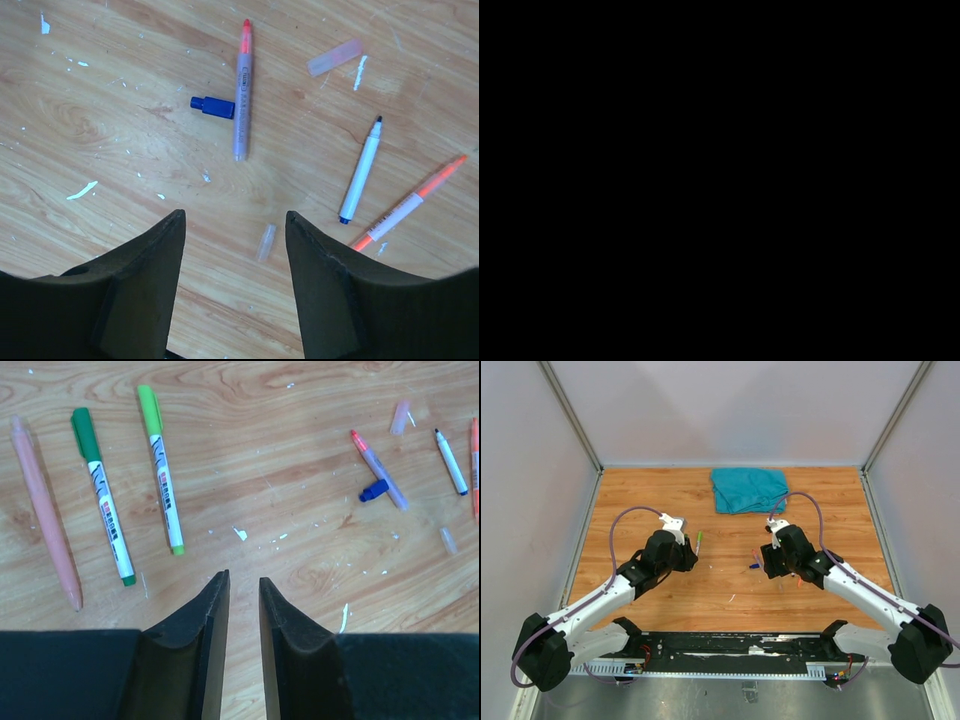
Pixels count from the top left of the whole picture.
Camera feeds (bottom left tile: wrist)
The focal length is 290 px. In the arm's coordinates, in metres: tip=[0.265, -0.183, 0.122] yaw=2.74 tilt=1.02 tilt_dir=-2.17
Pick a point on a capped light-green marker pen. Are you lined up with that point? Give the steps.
Capped light-green marker pen: at (162, 481)
Going straight down, the gripper lands at: (205, 577)
Error right in the image ≈ -0.040 m
Error up in the image ≈ 0.076 m
Image right, in the arm's axes = (cos(yaw), sin(yaw)) = (cos(2.74), sin(2.74)) = (-0.920, 0.391)
Image up, in the arm's axes = (-sin(yaw), cos(yaw)) = (-0.391, -0.920)
Move = error right × image right + error up × image up = -0.040 × (-0.920, 0.391) + 0.076 × (-0.391, -0.920) = (0.007, -0.086) m
Goal = tip + move = (0.265, -0.183) + (0.007, -0.086) = (0.272, -0.269) m
Length of the move = √(0.007² + (-0.086)²) = 0.086 m
Lined up (within 0.02 m)? 0.086 ≥ 0.02, so no
